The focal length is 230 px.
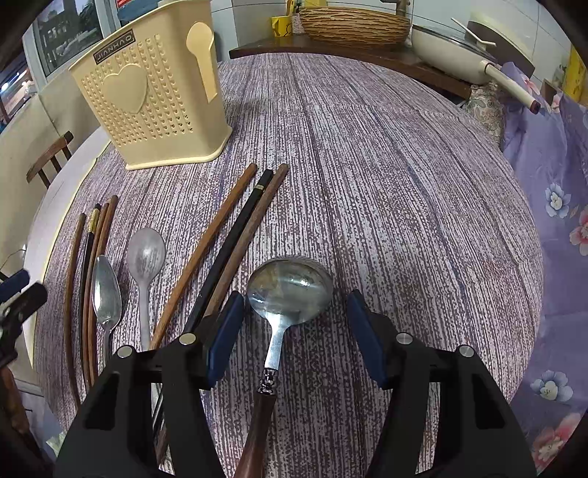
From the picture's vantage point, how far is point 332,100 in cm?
25.5

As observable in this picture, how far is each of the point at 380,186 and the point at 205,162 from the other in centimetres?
16.1

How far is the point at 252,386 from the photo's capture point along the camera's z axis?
10.1 centimetres

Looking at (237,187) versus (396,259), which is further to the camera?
(237,187)

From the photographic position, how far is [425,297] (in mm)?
121

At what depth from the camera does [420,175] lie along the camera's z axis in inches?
6.89

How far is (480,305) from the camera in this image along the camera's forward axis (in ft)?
0.37

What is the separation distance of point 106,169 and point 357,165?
0.31 metres

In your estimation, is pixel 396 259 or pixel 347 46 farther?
pixel 347 46

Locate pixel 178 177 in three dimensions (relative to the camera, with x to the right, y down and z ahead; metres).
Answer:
(-0.111, -0.058, 0.191)

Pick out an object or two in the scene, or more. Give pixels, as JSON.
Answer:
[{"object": "woven basket", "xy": [352, 22]}, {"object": "wooden-handled ladle", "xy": [287, 294]}, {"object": "floral cloth", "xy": [551, 183]}, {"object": "pan", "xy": [467, 55]}]

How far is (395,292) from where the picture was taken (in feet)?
0.41

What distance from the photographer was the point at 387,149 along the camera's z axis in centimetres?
19.8

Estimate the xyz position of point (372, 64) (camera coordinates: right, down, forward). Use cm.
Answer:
(17.2, -38.4, 37.4)

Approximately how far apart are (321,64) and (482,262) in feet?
1.46

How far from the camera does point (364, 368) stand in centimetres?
10.4

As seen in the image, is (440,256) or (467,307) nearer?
(467,307)

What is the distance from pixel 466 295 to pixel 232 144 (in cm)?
24.4
